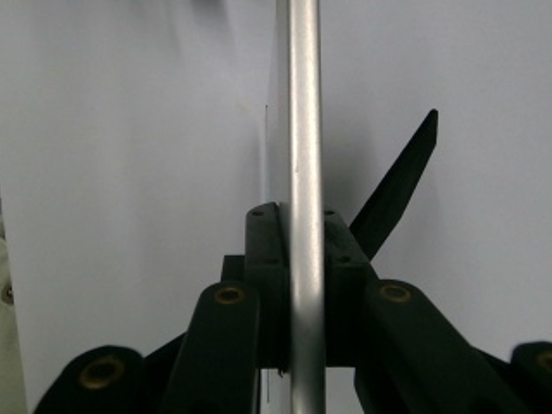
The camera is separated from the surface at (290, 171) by 7.8cm.
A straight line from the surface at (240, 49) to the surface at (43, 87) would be 13.4cm long.
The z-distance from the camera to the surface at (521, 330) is 25.1cm.
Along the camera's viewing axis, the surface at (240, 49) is 25.0cm out.
